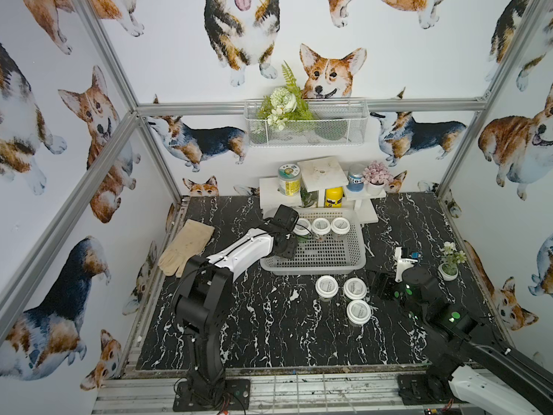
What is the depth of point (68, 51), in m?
0.681
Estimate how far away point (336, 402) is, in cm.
74.3
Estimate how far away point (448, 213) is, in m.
1.231
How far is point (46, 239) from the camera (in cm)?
58.1
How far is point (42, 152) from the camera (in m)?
0.599
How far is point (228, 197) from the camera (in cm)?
124.7
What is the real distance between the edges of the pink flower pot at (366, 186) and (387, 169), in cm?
9.0
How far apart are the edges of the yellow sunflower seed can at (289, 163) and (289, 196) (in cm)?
11.8
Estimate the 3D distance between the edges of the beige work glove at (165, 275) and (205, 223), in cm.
24.7
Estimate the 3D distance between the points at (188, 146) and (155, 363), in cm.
75.3
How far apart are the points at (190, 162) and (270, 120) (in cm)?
47.6
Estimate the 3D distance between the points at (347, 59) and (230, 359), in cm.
97.2
